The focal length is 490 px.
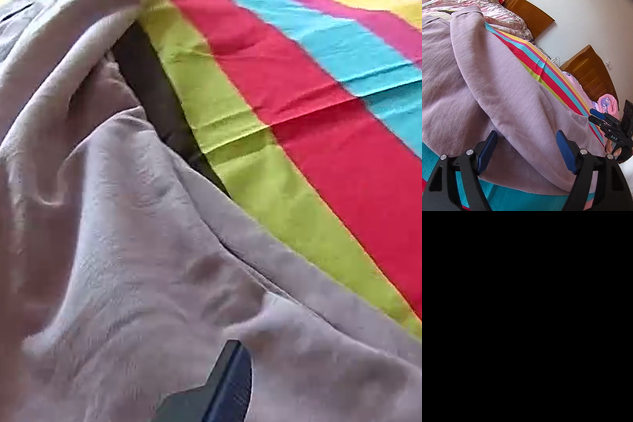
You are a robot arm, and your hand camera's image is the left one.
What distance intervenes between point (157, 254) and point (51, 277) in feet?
0.18

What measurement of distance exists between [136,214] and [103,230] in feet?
0.05

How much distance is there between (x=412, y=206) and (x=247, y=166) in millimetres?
98

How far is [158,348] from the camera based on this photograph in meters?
0.16

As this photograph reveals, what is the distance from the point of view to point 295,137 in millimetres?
297

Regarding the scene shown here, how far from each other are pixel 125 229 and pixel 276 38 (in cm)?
25.7

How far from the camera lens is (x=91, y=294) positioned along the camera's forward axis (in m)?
0.19

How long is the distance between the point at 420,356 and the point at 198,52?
296 millimetres

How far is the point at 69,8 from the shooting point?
1.264ft

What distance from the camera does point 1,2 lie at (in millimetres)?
541

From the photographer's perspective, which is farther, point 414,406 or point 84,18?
point 84,18

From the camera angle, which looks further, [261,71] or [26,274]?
[261,71]

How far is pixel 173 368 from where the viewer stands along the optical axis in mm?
156

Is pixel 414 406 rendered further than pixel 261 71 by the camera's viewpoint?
No

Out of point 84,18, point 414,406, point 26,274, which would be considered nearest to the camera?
point 414,406

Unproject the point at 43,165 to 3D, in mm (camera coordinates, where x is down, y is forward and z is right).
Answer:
(-25, 255, -93)

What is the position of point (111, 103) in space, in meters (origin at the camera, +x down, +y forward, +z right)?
(-0.069, 0.309, -0.067)

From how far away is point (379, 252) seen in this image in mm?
227

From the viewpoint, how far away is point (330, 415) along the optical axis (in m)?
0.14

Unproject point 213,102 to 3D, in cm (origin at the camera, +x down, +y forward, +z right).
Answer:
(-7.5, 33.5, 0.0)

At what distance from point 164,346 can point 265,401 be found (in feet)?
0.13

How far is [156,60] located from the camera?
0.37 metres

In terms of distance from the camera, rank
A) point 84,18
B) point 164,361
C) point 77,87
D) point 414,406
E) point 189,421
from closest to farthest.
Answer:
point 189,421 → point 414,406 → point 164,361 → point 77,87 → point 84,18
